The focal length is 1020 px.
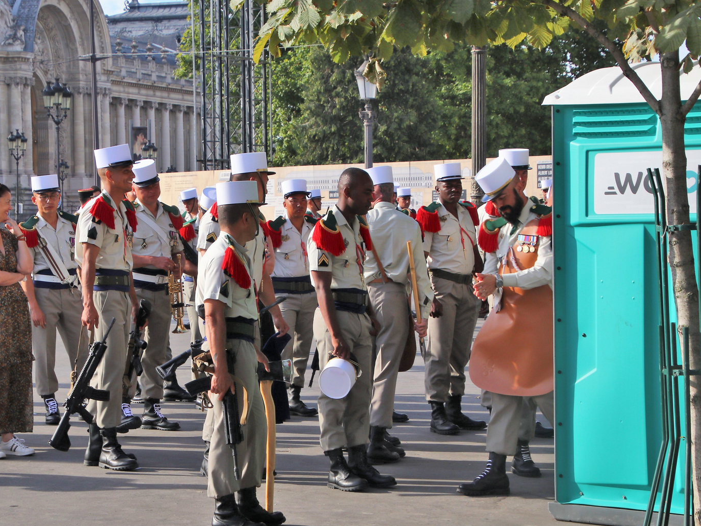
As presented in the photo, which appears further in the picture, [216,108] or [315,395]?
[216,108]

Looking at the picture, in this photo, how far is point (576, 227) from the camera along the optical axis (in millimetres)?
5383

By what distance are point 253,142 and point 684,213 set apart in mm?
24981

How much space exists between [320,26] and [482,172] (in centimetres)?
188

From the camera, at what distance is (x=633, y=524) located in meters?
5.30

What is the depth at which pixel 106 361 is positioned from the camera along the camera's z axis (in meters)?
6.73

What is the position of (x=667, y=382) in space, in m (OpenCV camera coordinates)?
(1.41, 0.53, 4.59)

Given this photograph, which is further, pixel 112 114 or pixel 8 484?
pixel 112 114

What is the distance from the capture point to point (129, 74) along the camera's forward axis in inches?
3035

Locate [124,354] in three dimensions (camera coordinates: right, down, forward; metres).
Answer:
(-1.53, 0.62, 6.85)

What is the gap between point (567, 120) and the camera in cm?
536

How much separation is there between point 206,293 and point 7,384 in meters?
2.64

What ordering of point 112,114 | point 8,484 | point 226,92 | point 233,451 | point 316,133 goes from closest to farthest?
point 233,451
point 8,484
point 226,92
point 316,133
point 112,114

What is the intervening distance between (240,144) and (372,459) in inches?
1056

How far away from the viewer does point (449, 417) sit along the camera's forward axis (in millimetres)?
8507

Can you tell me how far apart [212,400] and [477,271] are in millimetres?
4449

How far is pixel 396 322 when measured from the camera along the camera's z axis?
703 centimetres

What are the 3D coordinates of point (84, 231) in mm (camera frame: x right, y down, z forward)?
(-1781, -213, 6786)

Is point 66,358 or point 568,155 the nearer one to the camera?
point 568,155

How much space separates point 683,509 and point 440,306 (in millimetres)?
3482

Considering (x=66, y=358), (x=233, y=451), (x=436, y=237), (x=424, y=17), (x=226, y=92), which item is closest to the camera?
(x=424, y=17)

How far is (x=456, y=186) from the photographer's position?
29.0 feet

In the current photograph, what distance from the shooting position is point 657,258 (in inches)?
195
